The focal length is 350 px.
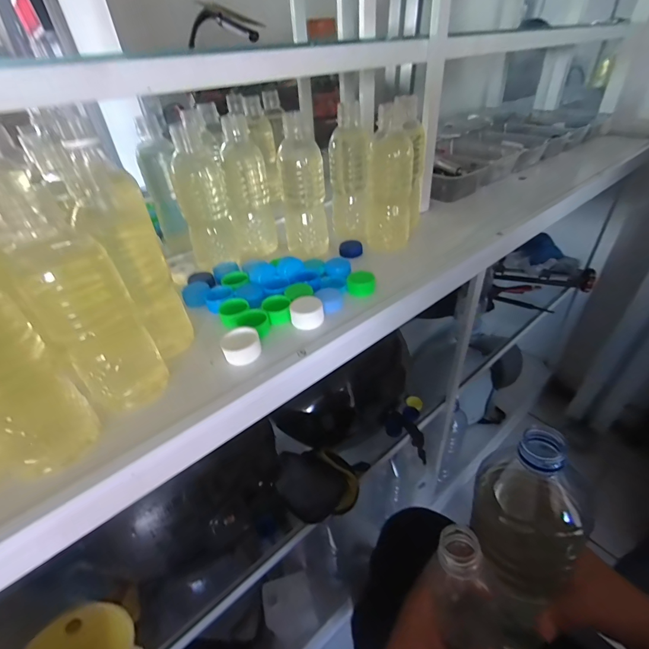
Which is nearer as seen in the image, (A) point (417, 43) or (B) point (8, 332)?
(B) point (8, 332)

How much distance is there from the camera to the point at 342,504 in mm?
575

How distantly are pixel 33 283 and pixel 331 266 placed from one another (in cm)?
29.1

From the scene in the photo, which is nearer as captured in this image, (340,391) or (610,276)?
(340,391)

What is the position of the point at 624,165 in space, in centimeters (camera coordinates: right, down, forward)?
(72.1, -38.2, 83.5)

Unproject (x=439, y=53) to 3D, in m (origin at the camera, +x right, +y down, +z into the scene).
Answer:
(0.144, -0.339, 0.434)

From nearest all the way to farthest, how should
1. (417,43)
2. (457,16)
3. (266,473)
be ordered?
(417,43)
(266,473)
(457,16)

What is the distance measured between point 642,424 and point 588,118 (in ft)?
2.876

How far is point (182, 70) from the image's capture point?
0.952 ft

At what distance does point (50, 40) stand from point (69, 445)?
2551 mm

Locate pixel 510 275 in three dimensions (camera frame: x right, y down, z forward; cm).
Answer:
(54.8, -14.5, 102.8)

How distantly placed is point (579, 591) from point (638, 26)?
1014mm

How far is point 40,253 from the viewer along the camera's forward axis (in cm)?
22.2

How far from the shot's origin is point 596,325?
1.106 metres

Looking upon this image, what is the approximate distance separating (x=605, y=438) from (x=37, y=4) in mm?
2632

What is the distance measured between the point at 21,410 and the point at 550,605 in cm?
43.1

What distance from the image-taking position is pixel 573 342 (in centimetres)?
117.0

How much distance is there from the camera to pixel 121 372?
27.8 centimetres

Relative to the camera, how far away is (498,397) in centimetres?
111.7

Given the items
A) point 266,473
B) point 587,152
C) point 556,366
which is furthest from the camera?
point 556,366

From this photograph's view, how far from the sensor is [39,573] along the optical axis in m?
0.495

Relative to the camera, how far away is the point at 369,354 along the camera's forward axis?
1.964 ft

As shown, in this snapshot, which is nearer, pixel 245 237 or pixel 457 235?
pixel 245 237
